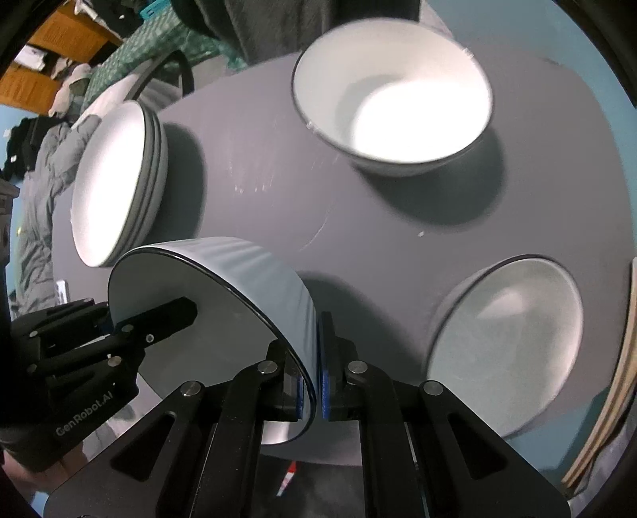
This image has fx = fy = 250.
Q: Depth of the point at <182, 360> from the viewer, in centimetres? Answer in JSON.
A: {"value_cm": 15.0}
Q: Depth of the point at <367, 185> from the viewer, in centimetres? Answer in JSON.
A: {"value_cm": 16.7}
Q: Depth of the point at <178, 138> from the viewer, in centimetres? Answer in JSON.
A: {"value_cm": 21.0}
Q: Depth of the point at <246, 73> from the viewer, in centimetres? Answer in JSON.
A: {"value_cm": 18.8}
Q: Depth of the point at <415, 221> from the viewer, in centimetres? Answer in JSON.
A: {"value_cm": 16.0}
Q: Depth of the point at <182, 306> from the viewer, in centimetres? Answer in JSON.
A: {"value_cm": 14.8}
